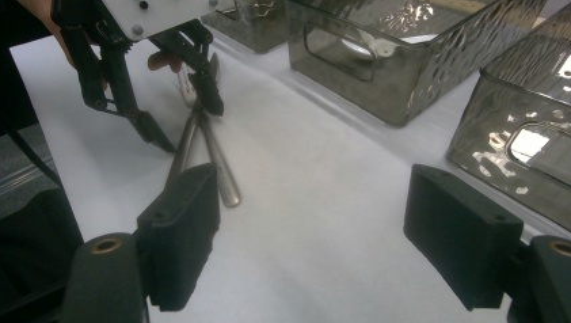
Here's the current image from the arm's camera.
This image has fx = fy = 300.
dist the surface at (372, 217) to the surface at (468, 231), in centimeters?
12.9 cm
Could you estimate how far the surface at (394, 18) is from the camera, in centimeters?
39.6 cm
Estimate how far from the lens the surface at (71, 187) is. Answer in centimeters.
24.0 cm
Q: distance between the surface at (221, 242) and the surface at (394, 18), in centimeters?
36.9 cm
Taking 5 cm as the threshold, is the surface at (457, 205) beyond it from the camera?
yes
